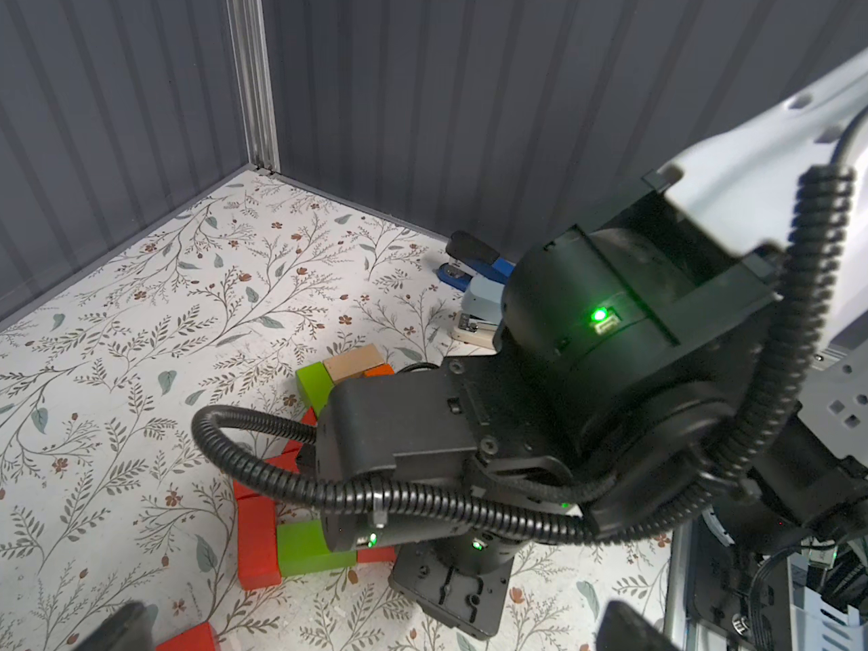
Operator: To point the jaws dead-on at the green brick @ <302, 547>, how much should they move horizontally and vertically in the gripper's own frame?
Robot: left: 54 mm; down: 188 mm
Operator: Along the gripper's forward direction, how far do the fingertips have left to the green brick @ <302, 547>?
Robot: 192 mm
